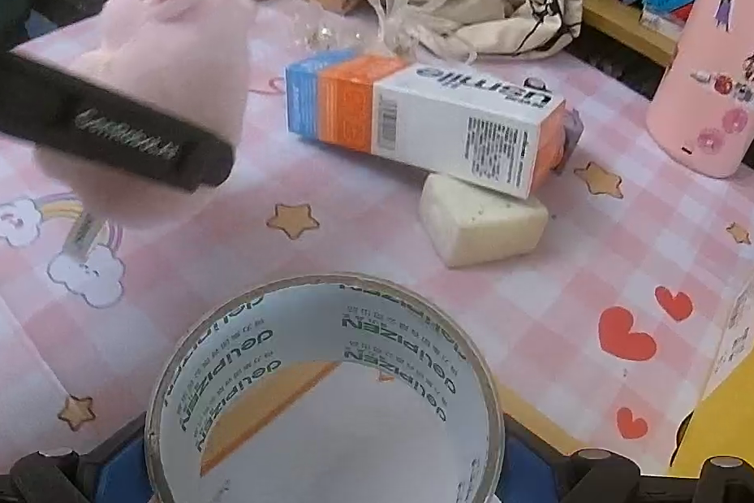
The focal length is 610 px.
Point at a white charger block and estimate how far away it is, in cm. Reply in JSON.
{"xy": [471, 223], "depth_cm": 27.6}
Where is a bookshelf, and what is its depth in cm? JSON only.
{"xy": [606, 14], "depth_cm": 46.1}
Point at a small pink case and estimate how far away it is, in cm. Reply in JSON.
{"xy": [750, 14], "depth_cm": 29.1}
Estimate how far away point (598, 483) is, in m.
0.079
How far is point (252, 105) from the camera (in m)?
0.376
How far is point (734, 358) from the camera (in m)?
0.229
